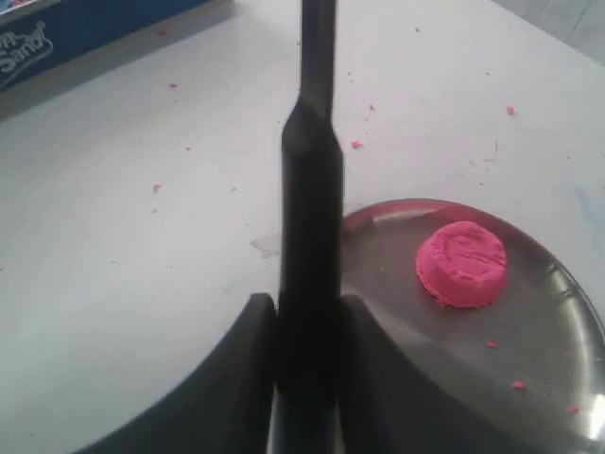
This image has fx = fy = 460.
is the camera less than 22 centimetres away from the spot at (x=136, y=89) no
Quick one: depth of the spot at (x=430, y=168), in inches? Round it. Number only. 20
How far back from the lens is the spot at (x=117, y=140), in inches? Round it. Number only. 19
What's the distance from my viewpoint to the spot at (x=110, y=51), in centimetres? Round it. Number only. 56
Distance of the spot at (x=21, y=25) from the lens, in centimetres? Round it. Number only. 46
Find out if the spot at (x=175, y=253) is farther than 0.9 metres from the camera no
